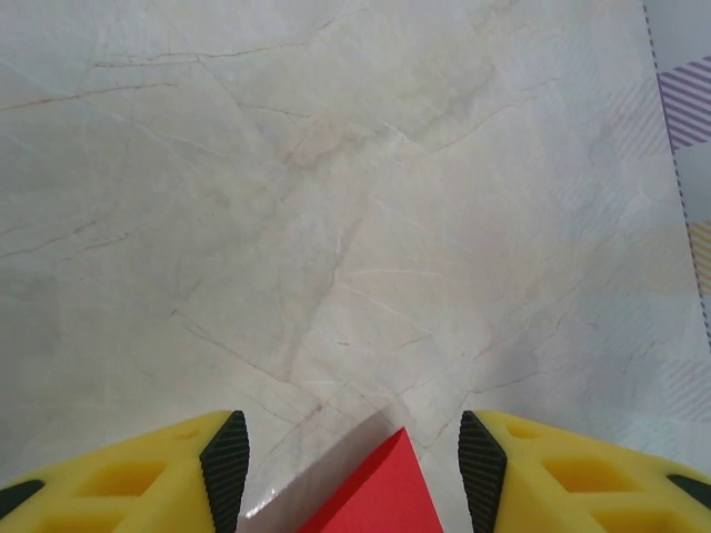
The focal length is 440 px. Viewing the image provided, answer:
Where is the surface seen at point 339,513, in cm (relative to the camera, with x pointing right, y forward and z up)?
(-0.3, 13.3, -7.6)

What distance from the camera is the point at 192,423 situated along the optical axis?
8.2 centimetres

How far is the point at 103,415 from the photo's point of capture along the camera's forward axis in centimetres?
10.7

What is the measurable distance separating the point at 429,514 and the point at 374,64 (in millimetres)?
179

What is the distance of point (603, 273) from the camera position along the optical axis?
305 mm

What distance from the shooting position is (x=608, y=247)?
315 millimetres

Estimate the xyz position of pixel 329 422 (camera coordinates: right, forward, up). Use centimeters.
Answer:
(-0.7, 14.8, -5.3)

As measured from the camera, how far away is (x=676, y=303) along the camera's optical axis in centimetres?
40.5

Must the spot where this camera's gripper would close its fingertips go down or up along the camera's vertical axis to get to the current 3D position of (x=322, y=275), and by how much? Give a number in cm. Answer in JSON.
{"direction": "up", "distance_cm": 3.2}

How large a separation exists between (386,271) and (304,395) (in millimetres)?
57

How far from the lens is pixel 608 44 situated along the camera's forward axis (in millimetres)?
354

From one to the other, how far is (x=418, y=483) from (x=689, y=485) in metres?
0.116

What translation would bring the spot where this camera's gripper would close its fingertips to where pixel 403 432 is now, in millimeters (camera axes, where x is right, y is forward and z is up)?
(20, 70, -26)

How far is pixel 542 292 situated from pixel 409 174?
4.65 inches

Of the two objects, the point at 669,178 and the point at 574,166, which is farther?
the point at 669,178

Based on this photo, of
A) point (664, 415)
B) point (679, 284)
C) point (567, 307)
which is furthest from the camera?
point (679, 284)

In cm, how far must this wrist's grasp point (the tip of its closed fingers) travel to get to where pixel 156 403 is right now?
5.6

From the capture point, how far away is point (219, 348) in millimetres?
127

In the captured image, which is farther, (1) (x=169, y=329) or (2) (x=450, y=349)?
(2) (x=450, y=349)

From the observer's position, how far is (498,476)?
2.77 inches

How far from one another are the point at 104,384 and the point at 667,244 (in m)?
0.468

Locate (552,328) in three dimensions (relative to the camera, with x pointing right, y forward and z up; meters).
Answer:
(0.118, 0.252, -0.035)

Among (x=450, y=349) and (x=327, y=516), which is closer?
(x=327, y=516)

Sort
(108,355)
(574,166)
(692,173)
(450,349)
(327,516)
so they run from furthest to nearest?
(692,173) → (574,166) → (450,349) → (327,516) → (108,355)

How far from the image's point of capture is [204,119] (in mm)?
130

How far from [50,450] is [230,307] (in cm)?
5.5

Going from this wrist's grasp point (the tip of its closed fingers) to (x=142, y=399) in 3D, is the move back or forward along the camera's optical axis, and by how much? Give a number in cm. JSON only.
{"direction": "forward", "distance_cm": 2.0}
